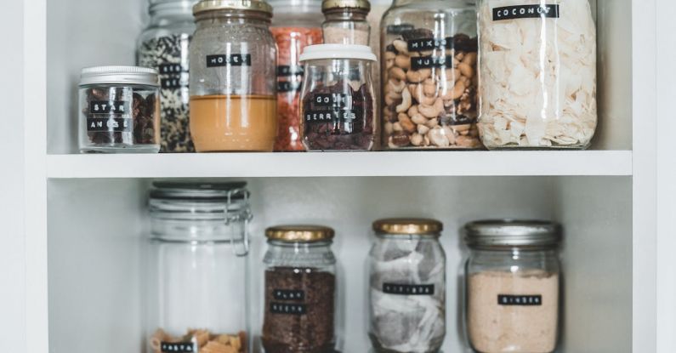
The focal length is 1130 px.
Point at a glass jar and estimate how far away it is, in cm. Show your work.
Position in the image: (338, 98)
Edge pixels: (336, 44), (339, 150)
Apparent size = √((339 − 336)² + (150 − 44)²) = 106 px
Physical size ≈ 8.8 cm
Depth = focal length × physical size ÷ apparent size = 1130 × 8.8 ÷ 106 = 93.8 cm
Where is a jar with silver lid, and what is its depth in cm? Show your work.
Position in the image: (119, 110)
Edge pixels: (116, 66), (122, 152)
Apparent size = √((122 − 116)² + (152 − 66)²) = 86 px
Physical size ≈ 7.3 cm
Depth = focal length × physical size ÷ apparent size = 1130 × 7.3 ÷ 86 = 95.9 cm
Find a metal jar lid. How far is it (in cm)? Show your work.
Position in the image: (513, 234)
Edge pixels: (465, 234), (561, 234)
Apparent size = 561 − 465 = 96 px
Physical size ≈ 9.0 cm
Depth = focal length × physical size ÷ apparent size = 1130 × 9.0 ÷ 96 = 105.9 cm
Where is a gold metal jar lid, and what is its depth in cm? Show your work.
Position in the image: (408, 226)
Edge pixels: (373, 225), (443, 227)
Apparent size = √((443 − 373)² + (227 − 225)²) = 70 px
Physical size ≈ 6.4 cm
Depth = focal length × physical size ÷ apparent size = 1130 × 6.4 ÷ 70 = 103.3 cm
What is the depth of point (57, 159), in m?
0.93
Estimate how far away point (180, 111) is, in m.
1.04
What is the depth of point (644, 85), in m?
0.88
